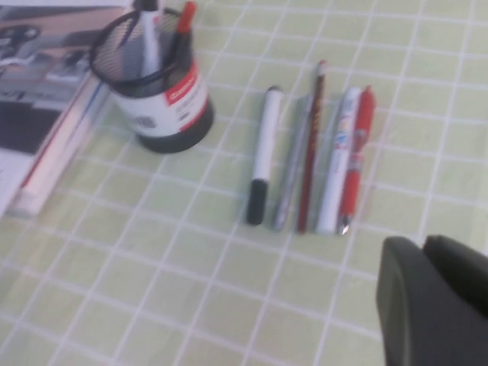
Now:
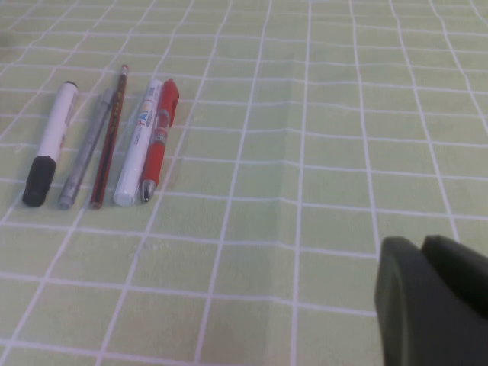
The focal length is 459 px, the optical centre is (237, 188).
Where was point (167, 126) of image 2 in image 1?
[363, 147]
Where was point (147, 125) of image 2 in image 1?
[345, 148]
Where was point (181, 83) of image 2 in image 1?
[377, 86]
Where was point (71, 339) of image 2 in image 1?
[289, 356]
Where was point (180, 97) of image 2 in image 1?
[376, 106]
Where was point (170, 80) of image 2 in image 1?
[368, 89]
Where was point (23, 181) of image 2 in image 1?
[242, 197]
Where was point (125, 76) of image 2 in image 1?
[323, 76]
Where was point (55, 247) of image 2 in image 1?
[272, 268]
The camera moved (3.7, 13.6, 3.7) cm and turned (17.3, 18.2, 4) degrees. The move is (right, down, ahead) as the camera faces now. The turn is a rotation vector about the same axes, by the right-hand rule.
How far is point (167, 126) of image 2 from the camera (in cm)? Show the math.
In image 1: (363, 147)
Lens distortion: small
Without the rotation = (363, 147) rotated by (-17.3, -18.2, -4) degrees = (216, 284)
Shift in y = 284 − 126 = 158 px
Pixels from centre = 284 − 188 = 96 px
Depth = (focal length × move down − pixels from centre × move ahead) ÷ shift = (459 × 13.6 − 96 × 3.7) ÷ 158 = (6242.4 − 355.2) ÷ 158 = 5887.2 ÷ 158 = 37.3 cm
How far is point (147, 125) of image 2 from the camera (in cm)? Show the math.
In image 1: (345, 148)
Lens distortion: small
Without the rotation = (345, 148) rotated by (-17.3, -18.2, -4) degrees = (199, 286)
Shift in y = 286 − 125 = 161 px
Pixels from centre = 286 − 188 = 98 px
Depth = (focal length × move down − pixels from centre × move ahead) ÷ shift = (459 × 13.6 − 98 × 3.7) ÷ 161 = (6242.4 − 362.6) ÷ 161 = 5879.8 ÷ 161 = 36.5 cm
